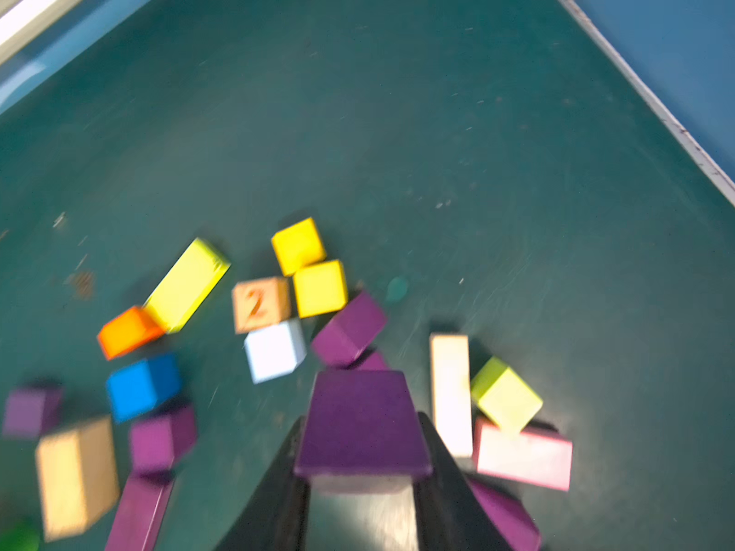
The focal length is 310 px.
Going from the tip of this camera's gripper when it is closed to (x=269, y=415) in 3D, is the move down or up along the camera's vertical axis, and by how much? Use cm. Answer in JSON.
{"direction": "down", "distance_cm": 5.4}

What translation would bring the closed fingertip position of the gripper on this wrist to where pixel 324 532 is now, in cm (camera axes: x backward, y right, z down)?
(-14.1, -2.9, 13.2)

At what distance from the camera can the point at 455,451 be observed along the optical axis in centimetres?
22.3

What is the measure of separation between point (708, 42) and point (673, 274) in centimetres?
14.9

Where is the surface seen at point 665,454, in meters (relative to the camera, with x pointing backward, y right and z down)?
(-0.235, 0.211, 0.119)

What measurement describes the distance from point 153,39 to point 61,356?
266 mm

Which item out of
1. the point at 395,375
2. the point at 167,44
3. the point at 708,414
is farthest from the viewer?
the point at 167,44

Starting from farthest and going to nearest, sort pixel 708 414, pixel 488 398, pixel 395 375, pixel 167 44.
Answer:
1. pixel 167 44
2. pixel 708 414
3. pixel 488 398
4. pixel 395 375

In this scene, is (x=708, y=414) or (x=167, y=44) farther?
(x=167, y=44)

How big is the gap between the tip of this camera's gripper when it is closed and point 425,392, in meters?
0.15

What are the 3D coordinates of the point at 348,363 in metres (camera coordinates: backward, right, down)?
(-0.224, -0.014, 0.058)

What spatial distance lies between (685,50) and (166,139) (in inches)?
15.78

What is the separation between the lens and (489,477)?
0.775ft

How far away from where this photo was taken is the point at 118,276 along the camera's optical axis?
0.25m

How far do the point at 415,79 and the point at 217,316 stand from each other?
24.2 centimetres

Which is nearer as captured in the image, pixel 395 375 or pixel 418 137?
pixel 395 375

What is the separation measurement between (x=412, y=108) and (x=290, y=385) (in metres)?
0.23

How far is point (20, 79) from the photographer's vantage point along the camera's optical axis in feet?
0.83

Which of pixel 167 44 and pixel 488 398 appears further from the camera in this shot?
pixel 167 44

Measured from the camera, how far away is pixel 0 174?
0.842ft

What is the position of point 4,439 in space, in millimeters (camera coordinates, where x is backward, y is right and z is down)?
(-247, -298, 126)

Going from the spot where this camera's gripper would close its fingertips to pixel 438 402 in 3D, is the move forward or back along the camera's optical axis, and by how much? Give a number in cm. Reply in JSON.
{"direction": "forward", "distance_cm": 12.7}

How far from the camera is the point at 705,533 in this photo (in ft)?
0.76

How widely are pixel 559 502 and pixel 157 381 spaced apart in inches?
11.83

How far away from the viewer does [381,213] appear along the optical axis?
0.809 feet

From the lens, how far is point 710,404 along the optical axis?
9.29 inches

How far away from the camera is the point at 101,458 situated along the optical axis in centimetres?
23.3
